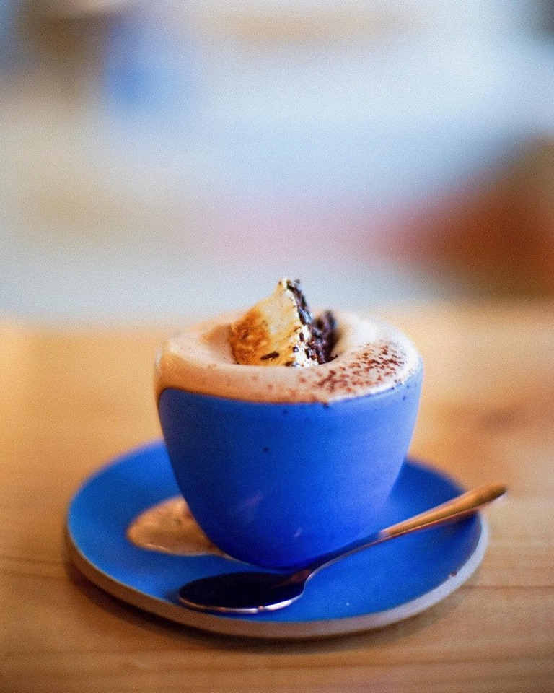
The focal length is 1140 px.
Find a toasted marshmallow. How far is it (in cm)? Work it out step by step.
Pixel: (275, 330)
Opposite edges: (239, 363), (302, 301)
Apparent span = sqrt((302 - 239)**2 + (363 - 301)**2) = 88 px
Physical span ~ 3.2 cm
Depth = focal length * physical span / apparent span = 1140 * 3.2 / 88 = 41.5 cm
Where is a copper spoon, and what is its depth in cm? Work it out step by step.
Pixel: (294, 582)
Opposite edges: (190, 608), (505, 489)
Apparent span = sqrt((505 - 190)**2 + (608 - 489)**2) = 337 px
Physical span ~ 11.2 cm
Depth = focal length * physical span / apparent span = 1140 * 11.2 / 337 = 37.9 cm
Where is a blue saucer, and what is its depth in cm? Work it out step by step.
Pixel: (326, 595)
Opposite edges: (69, 540), (470, 572)
Apparent span = sqrt((470 - 69)**2 + (572 - 540)**2) = 402 px
Physical span ~ 13.9 cm
Depth = focal length * physical span / apparent span = 1140 * 13.9 / 402 = 39.4 cm
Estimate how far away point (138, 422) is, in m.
0.52
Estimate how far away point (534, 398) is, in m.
0.55
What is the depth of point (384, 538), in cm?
40.2
